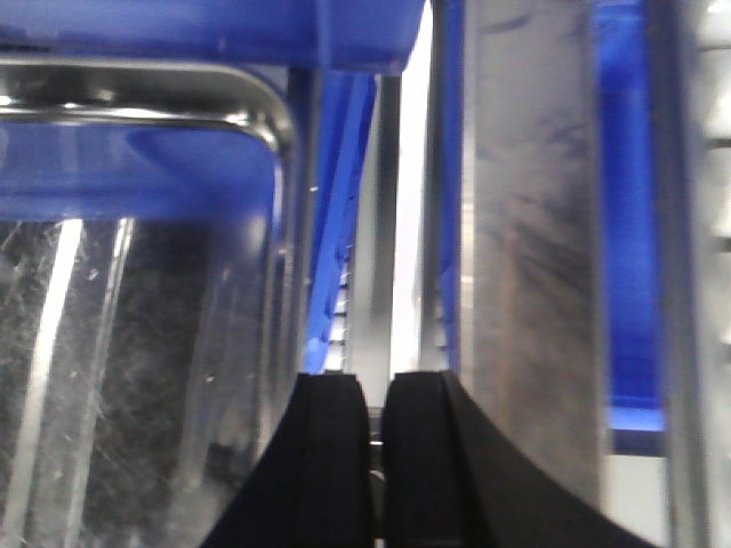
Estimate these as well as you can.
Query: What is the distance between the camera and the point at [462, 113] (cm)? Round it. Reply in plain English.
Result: The camera is 19 cm from the point at [462, 113].
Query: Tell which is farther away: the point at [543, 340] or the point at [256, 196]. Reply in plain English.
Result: The point at [256, 196] is the farther one.
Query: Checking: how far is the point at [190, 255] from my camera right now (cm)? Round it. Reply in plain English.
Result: The point at [190, 255] sits about 24 cm away.
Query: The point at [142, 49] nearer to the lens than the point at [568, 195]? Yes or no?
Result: no
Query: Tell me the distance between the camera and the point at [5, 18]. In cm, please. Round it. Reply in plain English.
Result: The camera is 22 cm from the point at [5, 18].
